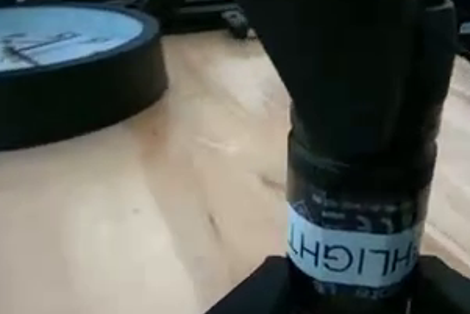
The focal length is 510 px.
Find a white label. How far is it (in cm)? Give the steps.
Pixel: (347, 258)
Edges: (287, 240), (416, 259)
Size in the image = √((416 - 287)² + (259 - 240)²) = 130 px
Physical size ≈ 2.4 cm
Distance from the camera = focal length · physical size / size in the image = 510 · 2.4 / 130 = 9.4 cm
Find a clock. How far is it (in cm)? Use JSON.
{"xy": [10, 78], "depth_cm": 24.4}
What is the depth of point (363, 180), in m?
0.08
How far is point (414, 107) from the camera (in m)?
0.08
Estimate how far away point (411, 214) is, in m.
0.09
